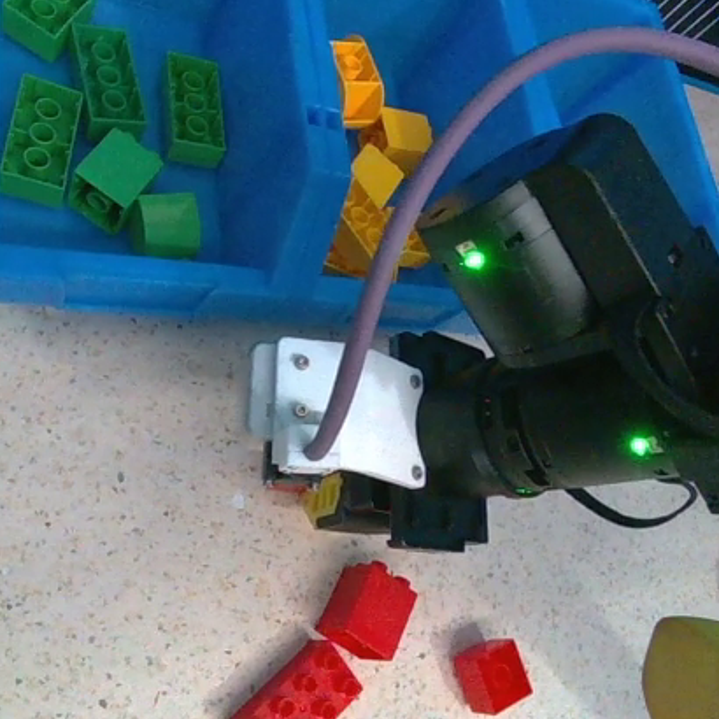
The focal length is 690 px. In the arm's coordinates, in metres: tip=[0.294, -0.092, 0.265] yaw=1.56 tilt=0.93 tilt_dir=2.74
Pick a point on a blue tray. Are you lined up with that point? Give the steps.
Blue tray: pixel (120, 281)
Going straight down, the gripper lands at: (51, 653)
Gap right in the image ≈ 0.003 m
Gap up in the image ≈ 0.162 m
Image right, in the arm's axes = (cos(yaw), sin(yaw)) = (cos(1.56), sin(1.56)) = (0.011, 1.000)
Image up, in the arm's axes = (-sin(yaw), cos(yaw)) = (-1.000, 0.011)
Move = gap right × image right + gap up × image up = 0.003 × (0.011, 1.000) + 0.162 × (-1.000, 0.011) = (-0.162, 0.005) m
Goal = tip + move = (0.294, -0.092) + (-0.162, 0.005) = (0.132, -0.087) m
Length of the move = √((-0.162)² + 0.005²) = 0.162 m
Lined up (within 0.02 m)? 0.162 ≥ 0.02, so no
